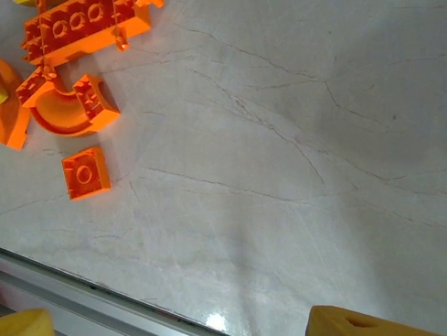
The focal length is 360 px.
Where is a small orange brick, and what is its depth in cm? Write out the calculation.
Position in the image: (86, 172)
Edge pixels: (78, 151), (93, 194)
Span in the image = sqrt((93 - 78)^2 + (194 - 151)^2) = 46 px
Actual span: about 3.4 cm
Depth = focal length * actual span / span in the image = 360 * 3.4 / 46 = 26.6 cm
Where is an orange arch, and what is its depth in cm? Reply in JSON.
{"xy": [68, 108], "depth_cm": 26.6}
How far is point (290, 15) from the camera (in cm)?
20.6
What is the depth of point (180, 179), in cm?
24.0
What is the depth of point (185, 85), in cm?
23.6
